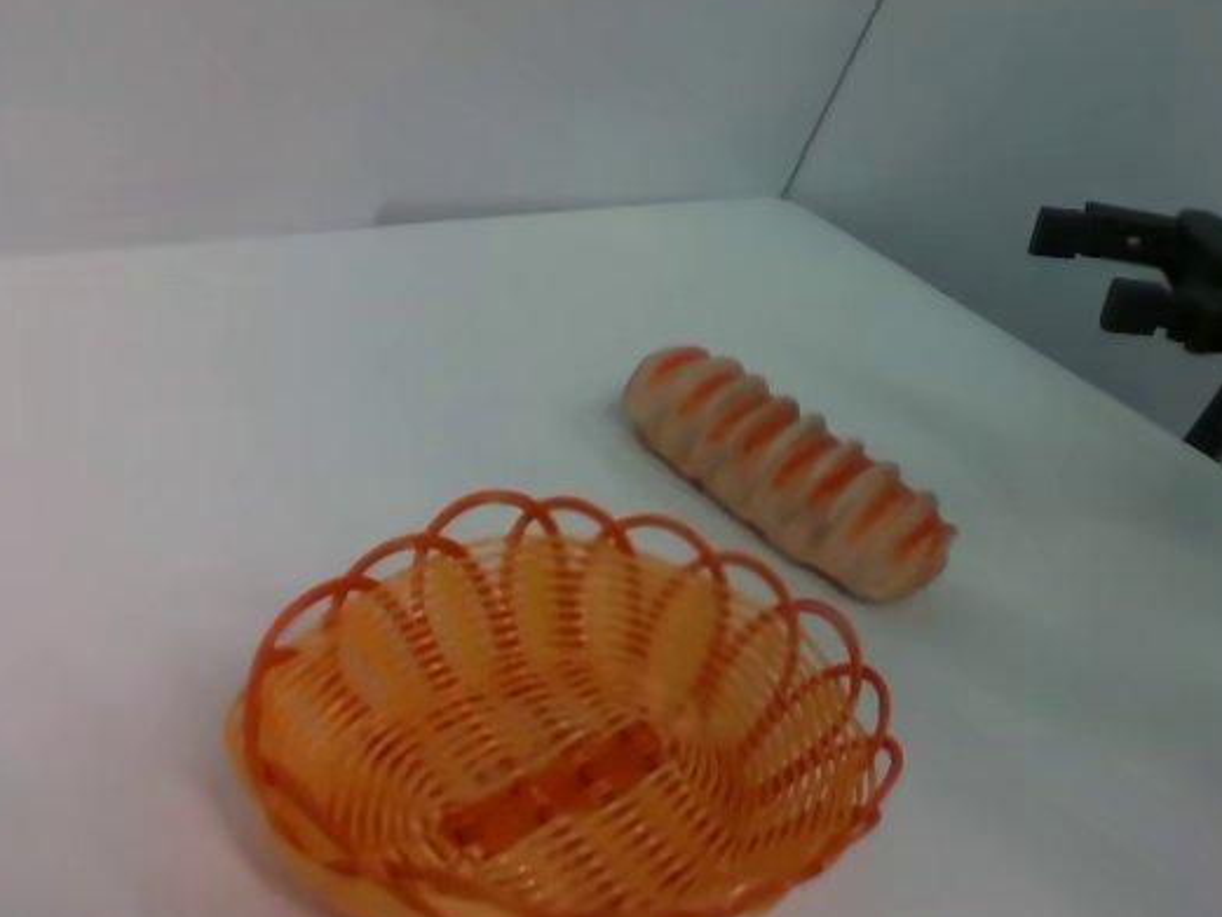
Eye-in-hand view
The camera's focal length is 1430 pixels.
narrower than 9 cm, the long bread? (yes/no) Answer: Yes
Let me know the length of the long bread. I need it in centimeters. Number only. Answer: 13.9
Which is the far one, the long bread or the basket? Answer: long bread
